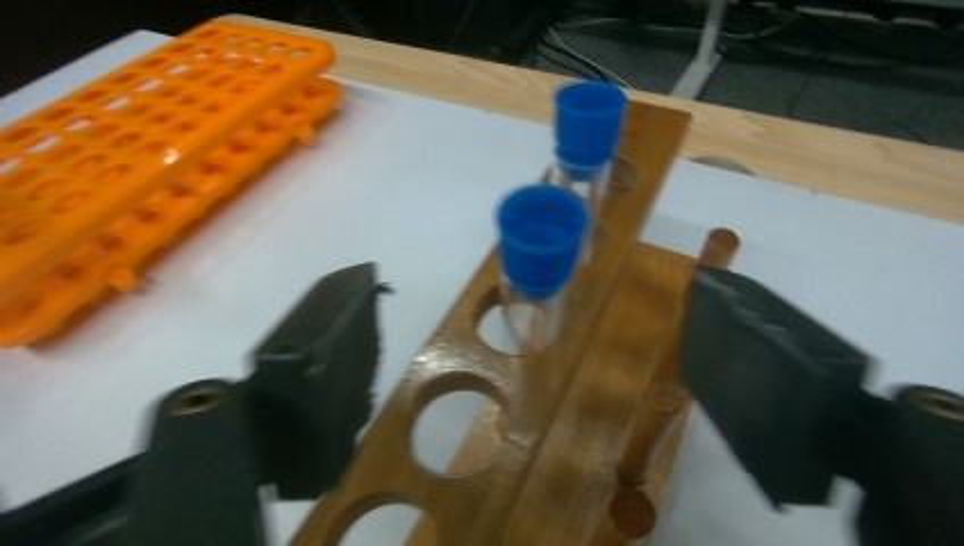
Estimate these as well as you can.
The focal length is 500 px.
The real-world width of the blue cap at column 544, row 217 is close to 1.4 centimetres.
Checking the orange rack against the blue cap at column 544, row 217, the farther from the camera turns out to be the orange rack.
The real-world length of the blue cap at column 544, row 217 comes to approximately 2.1 centimetres.
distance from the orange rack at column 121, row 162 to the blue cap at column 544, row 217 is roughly 25.8 centimetres
